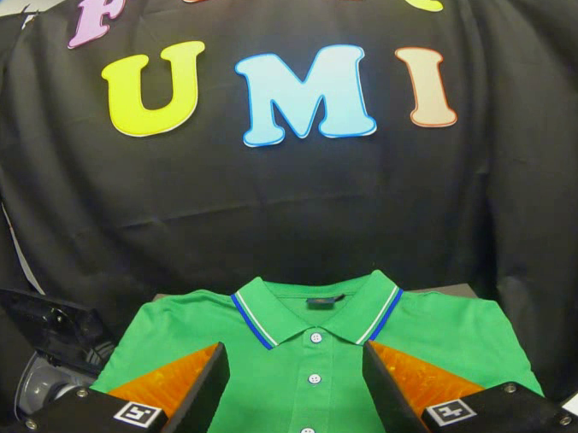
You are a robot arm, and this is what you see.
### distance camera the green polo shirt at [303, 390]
17.0 cm

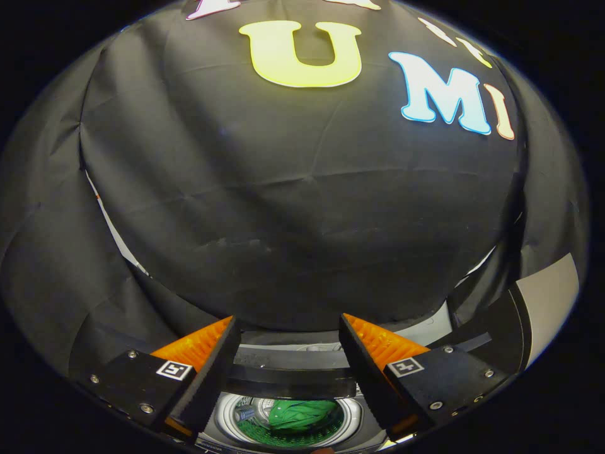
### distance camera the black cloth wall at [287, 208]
55.5 cm

